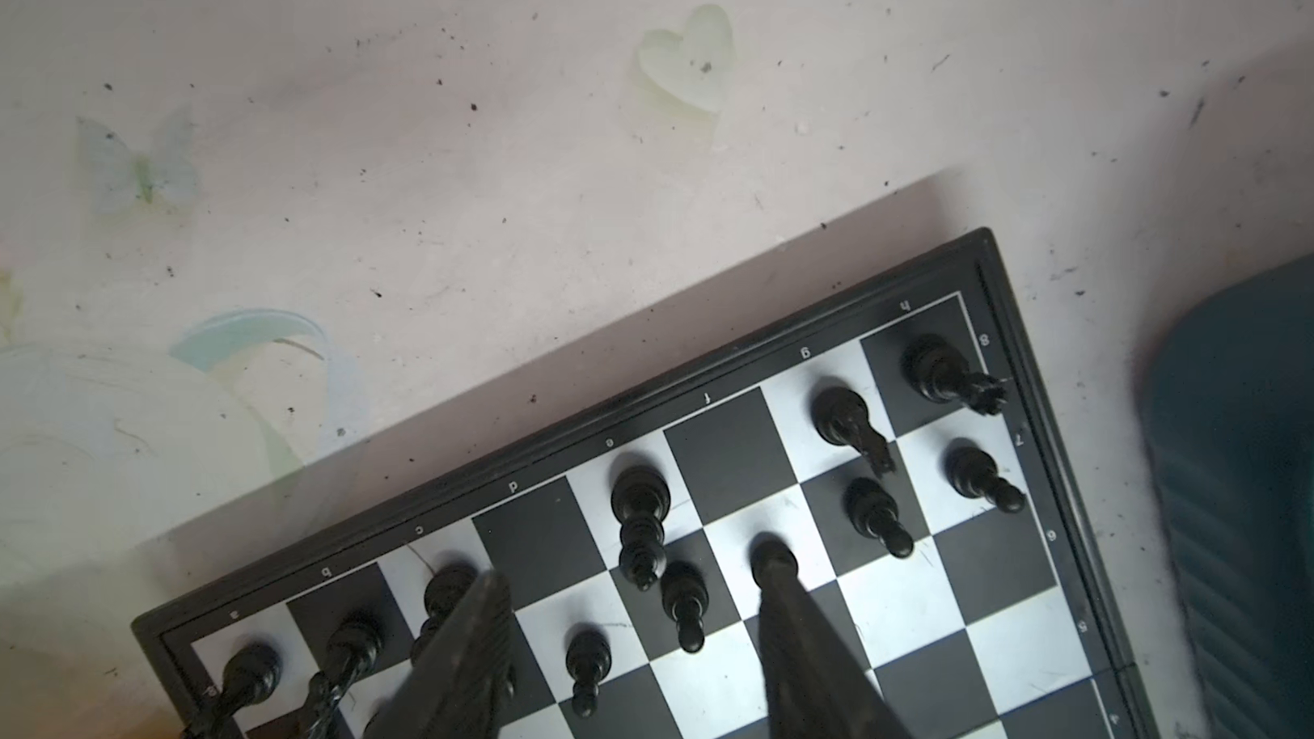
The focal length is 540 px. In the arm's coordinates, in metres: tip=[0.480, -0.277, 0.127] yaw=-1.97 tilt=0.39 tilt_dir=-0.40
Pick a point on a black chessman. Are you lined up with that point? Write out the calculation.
Black chessman: pixel (940, 373)
Spot straight below the gripper: (633, 433)
Offset right in the picture ≈ 0.098 m
Offset up in the picture ≈ 0.021 m
Picture right, in the arm's axes = (cos(yaw), sin(yaw)) = (cos(-1.97), sin(-1.97)) = (-0.389, -0.921)
Picture up, in the arm's axes = (-sin(yaw), cos(yaw)) = (0.921, -0.389)
Move = offset right * picture right + offset up * picture up = 0.098 * (-0.389, -0.921) + 0.021 * (0.921, -0.389) = (-0.019, -0.098) m
New position = tip + move = (0.480, -0.277) + (-0.019, -0.098) = (0.461, -0.375) m
Length of the move = sqrt((-0.019)^2 + (-0.098)^2) = 0.100 m
Lined up (within 0.02 m)? 0.100 >= 0.02, so no
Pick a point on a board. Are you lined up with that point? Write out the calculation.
Board: pixel (978, 626)
Spot straight below the gripper: (633, 433)
Offset right in the picture ≈ 0.122 m
Offset up in the picture ≈ -0.068 m
Picture right, in the arm's axes = (cos(yaw), sin(yaw)) = (cos(-1.97), sin(-1.97)) = (-0.389, -0.921)
Picture up, in the arm's axes = (-sin(yaw), cos(yaw)) = (0.921, -0.389)
Move = offset right * picture right + offset up * picture up = 0.122 * (-0.389, -0.921) + (-0.068) * (0.921, -0.389) = (-0.110, -0.086) m
New position = tip + move = (0.480, -0.277) + (-0.110, -0.086) = (0.370, -0.363) m
Length of the move = sqrt((-0.110)^2 + (-0.086)^2) = 0.140 m
Lined up (within 0.02 m)? 0.140 >= 0.02, so no
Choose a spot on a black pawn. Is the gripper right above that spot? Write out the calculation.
Black pawn: pixel (967, 464)
Spot straight below the gripper: (633, 433)
Offset right in the picture ≈ 0.111 m
Offset up in the picture ≈ -0.010 m
Picture right, in the arm's axes = (cos(yaw), sin(yaw)) = (cos(-1.97), sin(-1.97)) = (-0.389, -0.921)
Picture up, in the arm's axes = (-sin(yaw), cos(yaw)) = (0.921, -0.389)
Move = offset right * picture right + offset up * picture up = 0.111 * (-0.389, -0.921) + (-0.010) * (0.921, -0.389) = (-0.052, -0.098) m
New position = tip + move = (0.480, -0.277) + (-0.052, -0.098) = (0.428, -0.375) m
Length of the move = sqrt((-0.052)^2 + (-0.098)^2) = 0.111 m
Lined up (within 0.02 m)? 0.111 >= 0.02, so no
